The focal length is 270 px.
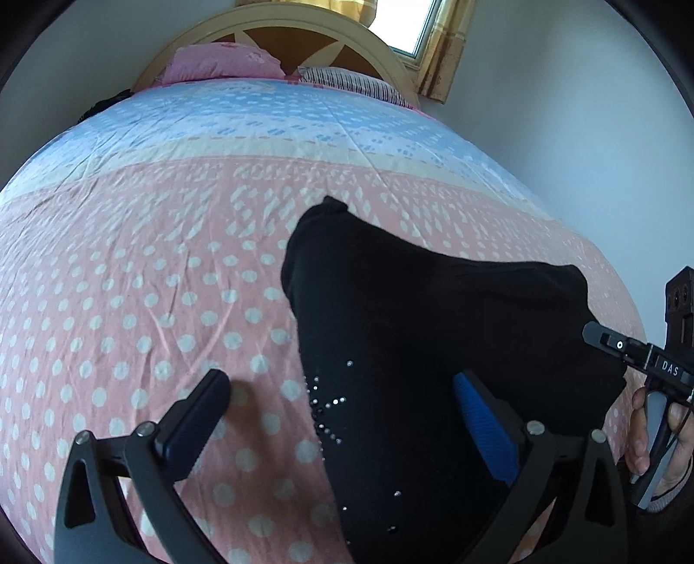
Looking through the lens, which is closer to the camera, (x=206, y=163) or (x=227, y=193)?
(x=227, y=193)

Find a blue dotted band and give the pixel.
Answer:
(260, 117)

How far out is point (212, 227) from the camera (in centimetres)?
17.8

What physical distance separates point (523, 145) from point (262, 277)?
6.942 ft

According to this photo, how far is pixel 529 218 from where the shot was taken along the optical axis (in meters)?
0.41

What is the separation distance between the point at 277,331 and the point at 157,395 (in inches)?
2.78

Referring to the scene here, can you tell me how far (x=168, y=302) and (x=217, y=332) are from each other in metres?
0.04

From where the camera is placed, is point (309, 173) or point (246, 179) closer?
point (246, 179)

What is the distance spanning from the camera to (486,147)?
5.545ft

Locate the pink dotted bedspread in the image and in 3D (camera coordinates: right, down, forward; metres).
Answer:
[129, 303], at (-0.122, 0.004, 0.120)

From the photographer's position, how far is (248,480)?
83 mm

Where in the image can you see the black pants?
(415,339)

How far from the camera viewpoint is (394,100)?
1152mm

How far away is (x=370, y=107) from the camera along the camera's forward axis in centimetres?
76.9

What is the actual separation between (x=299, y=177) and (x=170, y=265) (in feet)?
0.54

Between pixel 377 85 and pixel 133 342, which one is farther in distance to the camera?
pixel 377 85

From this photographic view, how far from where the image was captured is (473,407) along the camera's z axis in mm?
85

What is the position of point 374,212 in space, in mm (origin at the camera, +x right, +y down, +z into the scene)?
(34, -79, 240)

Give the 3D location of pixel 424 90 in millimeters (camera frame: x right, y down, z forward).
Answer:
(602, -1447, 1385)

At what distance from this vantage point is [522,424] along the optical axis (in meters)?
0.06
